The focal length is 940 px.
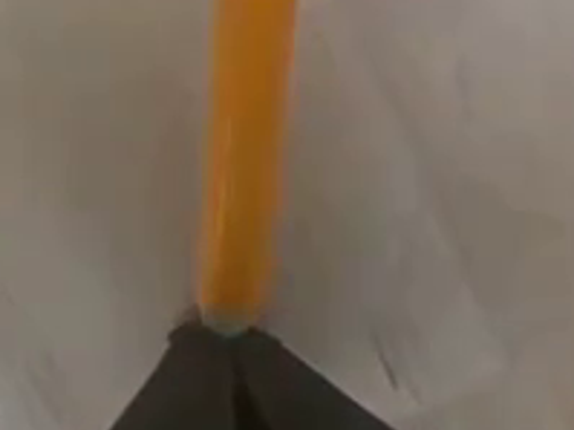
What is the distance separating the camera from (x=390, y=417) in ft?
0.34

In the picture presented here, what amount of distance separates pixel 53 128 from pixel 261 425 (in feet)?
0.12

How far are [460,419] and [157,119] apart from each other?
4.7cm

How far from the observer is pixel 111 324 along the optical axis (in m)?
0.10

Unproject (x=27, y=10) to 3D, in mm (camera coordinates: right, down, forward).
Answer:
(-25, -19, 86)

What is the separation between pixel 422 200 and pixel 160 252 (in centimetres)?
2.7

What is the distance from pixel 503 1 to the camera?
0.09 metres

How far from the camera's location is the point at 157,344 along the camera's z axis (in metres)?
0.10

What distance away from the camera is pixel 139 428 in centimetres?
7.4

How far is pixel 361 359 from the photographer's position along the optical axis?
102mm

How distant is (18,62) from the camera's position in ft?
0.29

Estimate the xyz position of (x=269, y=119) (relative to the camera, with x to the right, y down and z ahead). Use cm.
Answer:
(-0.2, -0.9, 9.1)

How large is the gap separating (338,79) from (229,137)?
0.01m

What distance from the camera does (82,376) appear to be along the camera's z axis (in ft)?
0.32

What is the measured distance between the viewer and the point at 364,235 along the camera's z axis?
9.7 centimetres

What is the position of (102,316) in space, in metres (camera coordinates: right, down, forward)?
(-0.020, 0.011, 0.097)
